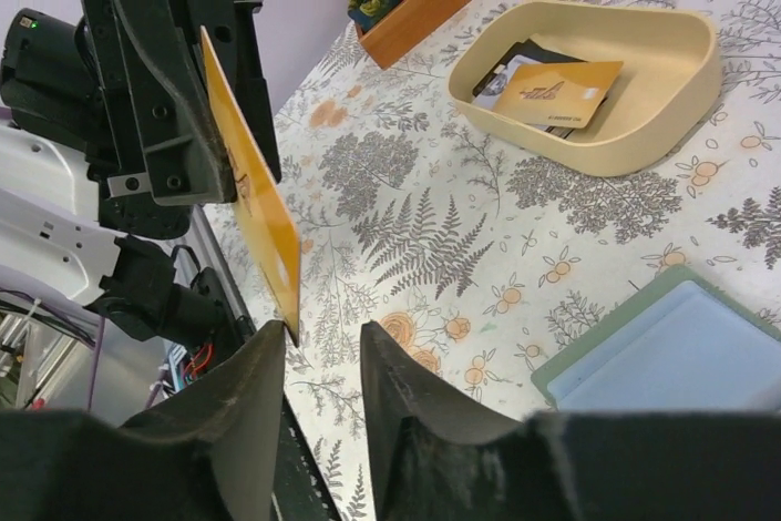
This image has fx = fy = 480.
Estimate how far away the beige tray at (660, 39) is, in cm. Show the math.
Actual size ≈ 19.1 cm
Opposite edges: (449, 80), (716, 99)
Size in the image = √((716 − 449)² + (99 − 80)²) = 268 px
Distance = focal length × actual size ÷ size in the image = 480 × 19.1 ÷ 268 = 34.2 cm
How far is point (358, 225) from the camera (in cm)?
47.5
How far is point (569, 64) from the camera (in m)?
0.350
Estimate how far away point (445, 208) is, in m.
0.406
